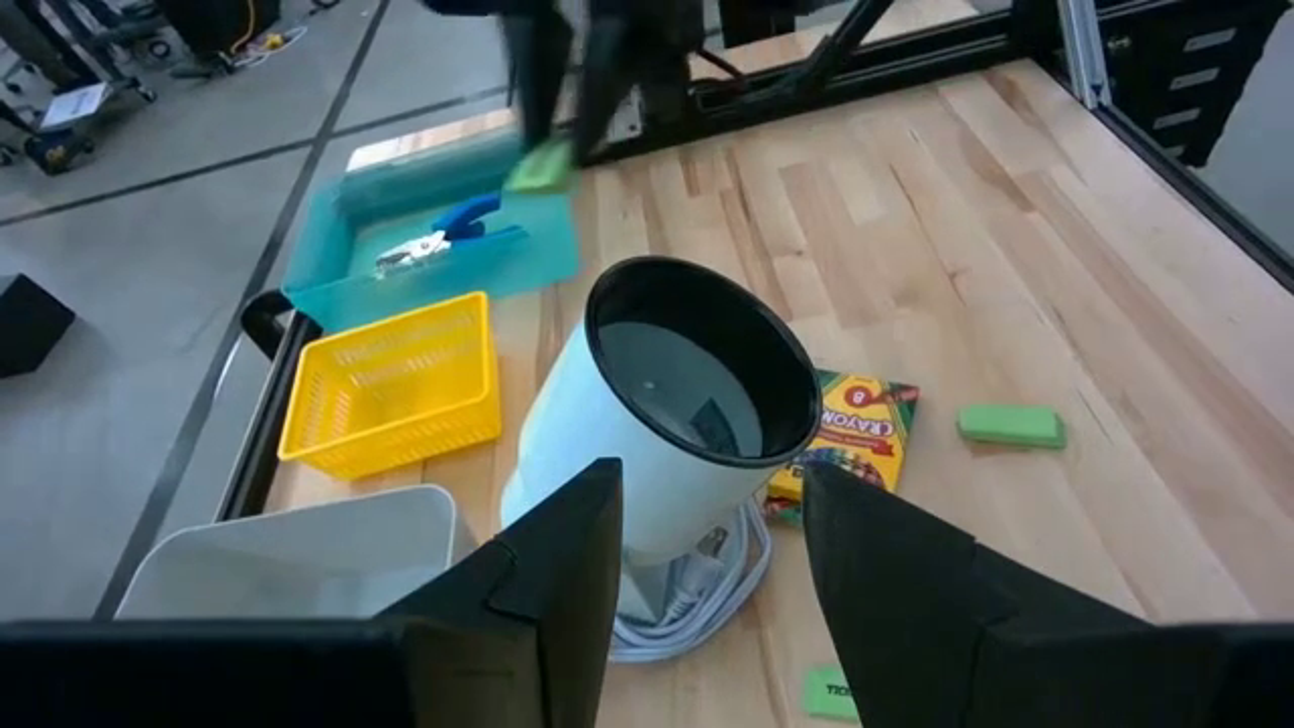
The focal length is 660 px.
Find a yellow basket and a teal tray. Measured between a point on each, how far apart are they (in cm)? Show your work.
Yellow basket: at (379, 375), depth ~ 58.2 cm
Teal tray: at (379, 209), depth ~ 76.6 cm
Gap across the image ~ 20.9 cm
Depth gap = 76.6 - 58.2 = 18.4 cm
Distance = sqrt(gap across the image**2 + depth gap**2) = sqrt(20.9**2 + 18.4**2) = 27.8 cm
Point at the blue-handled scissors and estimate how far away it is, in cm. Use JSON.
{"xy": [437, 241], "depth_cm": 66.4}
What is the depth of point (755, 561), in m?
0.408
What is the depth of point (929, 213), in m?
0.580
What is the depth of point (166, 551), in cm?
42.7
